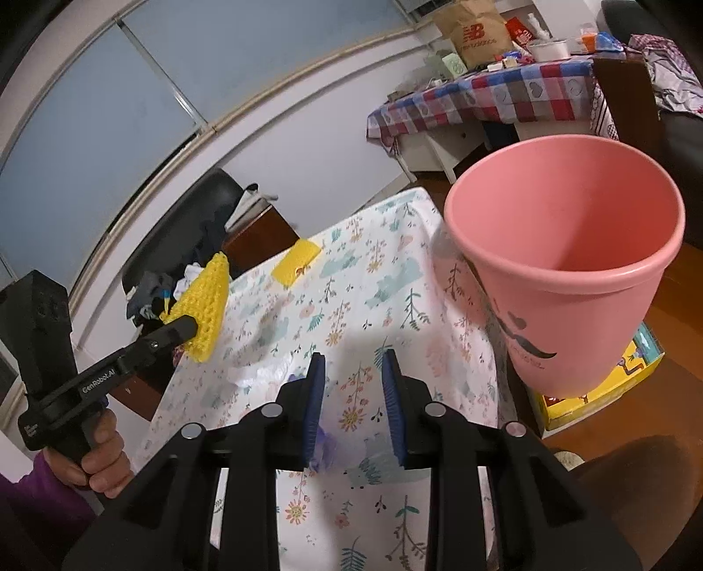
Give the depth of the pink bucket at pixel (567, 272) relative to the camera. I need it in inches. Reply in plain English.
I'd say 4.3 inches.

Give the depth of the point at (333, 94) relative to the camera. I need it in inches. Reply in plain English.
I'd say 49.2 inches.

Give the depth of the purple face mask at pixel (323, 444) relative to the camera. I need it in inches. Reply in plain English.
I'd say 6.8 inches.

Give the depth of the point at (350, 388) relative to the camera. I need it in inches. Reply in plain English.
I'd say 7.9 inches.

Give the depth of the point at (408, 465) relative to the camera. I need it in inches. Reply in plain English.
I'd say 2.5 inches.

